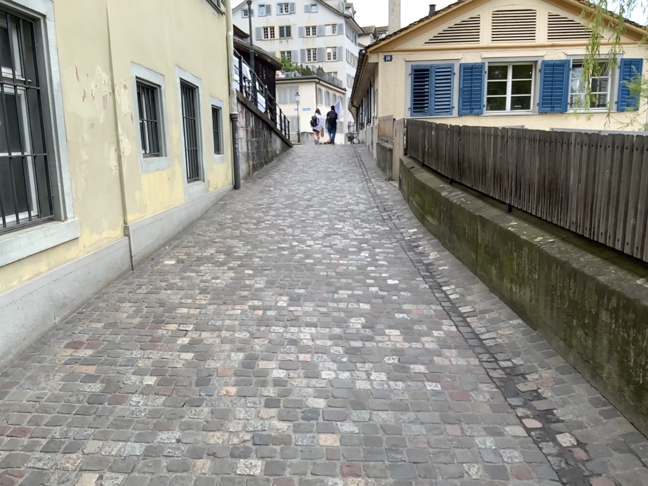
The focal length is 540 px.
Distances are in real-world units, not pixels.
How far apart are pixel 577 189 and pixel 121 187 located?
147 inches

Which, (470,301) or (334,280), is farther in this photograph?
(334,280)

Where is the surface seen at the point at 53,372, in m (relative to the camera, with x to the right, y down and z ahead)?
(-1.46, 0.71, 2.99)

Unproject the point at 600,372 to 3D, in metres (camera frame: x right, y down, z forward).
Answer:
(1.41, 0.65, 2.73)

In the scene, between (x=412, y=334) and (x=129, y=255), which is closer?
(x=412, y=334)

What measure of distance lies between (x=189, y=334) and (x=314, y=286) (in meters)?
1.30

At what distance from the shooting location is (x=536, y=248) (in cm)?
346

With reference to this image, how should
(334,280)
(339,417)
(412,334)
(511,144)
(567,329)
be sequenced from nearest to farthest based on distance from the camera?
(339,417), (567,329), (412,334), (511,144), (334,280)

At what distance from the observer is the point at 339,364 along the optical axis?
3160 millimetres

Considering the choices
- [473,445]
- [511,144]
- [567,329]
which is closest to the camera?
[473,445]

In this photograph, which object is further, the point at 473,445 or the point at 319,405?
the point at 319,405

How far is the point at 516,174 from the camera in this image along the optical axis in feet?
13.1

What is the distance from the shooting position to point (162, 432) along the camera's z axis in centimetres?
246

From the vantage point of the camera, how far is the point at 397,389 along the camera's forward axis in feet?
9.47

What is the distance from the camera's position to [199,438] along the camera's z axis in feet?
7.98

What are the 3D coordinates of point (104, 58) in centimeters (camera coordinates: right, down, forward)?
(-179, -154, 453)

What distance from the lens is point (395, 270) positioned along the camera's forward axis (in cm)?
497

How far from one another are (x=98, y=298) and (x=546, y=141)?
133 inches

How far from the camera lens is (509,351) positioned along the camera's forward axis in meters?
3.28

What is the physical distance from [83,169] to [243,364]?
6.90 feet

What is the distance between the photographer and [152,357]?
320cm

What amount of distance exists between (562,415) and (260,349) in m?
1.70

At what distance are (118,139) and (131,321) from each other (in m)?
1.98
